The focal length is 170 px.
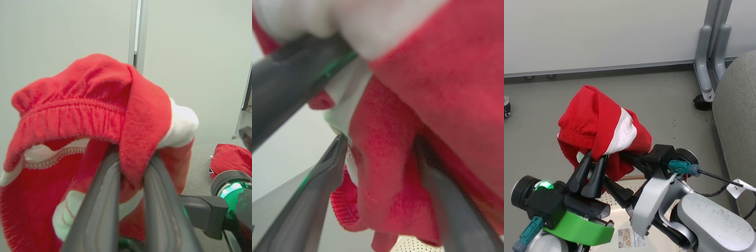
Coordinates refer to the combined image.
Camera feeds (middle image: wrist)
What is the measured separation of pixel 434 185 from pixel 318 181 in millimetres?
50

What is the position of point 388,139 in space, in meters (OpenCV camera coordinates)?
(0.005, 0.006, 0.081)

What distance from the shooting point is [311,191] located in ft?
0.22

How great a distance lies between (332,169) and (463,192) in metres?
0.06

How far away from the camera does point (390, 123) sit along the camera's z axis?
0.08m

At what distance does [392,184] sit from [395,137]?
24 mm

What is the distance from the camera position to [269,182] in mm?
639

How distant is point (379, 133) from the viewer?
79 millimetres

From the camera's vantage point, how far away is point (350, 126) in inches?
3.13

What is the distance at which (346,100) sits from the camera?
0.08m

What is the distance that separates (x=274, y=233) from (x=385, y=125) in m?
0.06

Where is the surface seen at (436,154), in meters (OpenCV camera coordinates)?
(0.029, 0.014, 0.086)

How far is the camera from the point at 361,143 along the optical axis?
0.08 metres

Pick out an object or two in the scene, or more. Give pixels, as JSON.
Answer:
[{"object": "garment", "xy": [448, 87]}]

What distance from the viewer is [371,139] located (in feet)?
0.26
